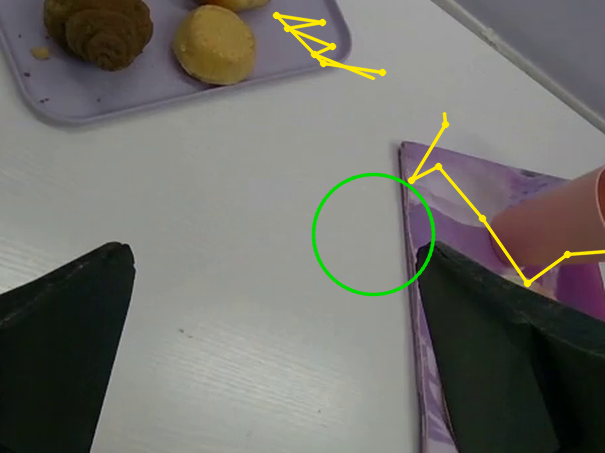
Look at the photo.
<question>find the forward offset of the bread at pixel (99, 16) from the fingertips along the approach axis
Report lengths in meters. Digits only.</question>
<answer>0.219</answer>
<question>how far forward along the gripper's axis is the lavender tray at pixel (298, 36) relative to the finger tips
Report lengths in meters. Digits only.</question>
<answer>0.341</answer>
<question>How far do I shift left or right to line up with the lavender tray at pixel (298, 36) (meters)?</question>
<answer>0.010 right</answer>
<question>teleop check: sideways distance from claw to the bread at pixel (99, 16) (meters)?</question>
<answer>0.119 left</answer>
